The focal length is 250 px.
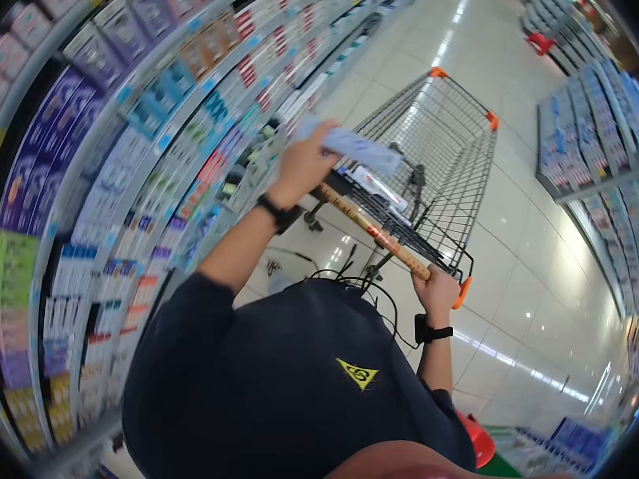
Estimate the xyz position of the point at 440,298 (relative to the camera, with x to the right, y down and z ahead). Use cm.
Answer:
(25.7, 12.7, 46.7)

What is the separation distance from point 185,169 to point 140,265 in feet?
1.42

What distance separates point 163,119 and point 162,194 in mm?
304

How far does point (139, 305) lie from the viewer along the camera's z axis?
0.92 m

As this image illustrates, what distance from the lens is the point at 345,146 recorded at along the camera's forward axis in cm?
40.7

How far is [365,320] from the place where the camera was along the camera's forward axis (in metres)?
0.51

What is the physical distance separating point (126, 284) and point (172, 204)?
1.255 feet

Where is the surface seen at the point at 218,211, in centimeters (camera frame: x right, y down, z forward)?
(-49.8, -13.4, 113.3)

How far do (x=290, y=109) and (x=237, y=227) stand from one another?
3.602 feet

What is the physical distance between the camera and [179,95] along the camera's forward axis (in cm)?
55.8

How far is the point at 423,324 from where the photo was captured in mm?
496

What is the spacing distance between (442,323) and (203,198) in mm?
1079

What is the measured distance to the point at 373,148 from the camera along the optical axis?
0.40 m

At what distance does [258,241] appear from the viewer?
1.253ft

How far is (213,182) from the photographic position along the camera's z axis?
1065 mm

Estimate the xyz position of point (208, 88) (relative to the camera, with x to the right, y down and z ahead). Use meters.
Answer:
(-0.360, -0.489, 0.627)

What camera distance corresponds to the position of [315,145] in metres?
0.39
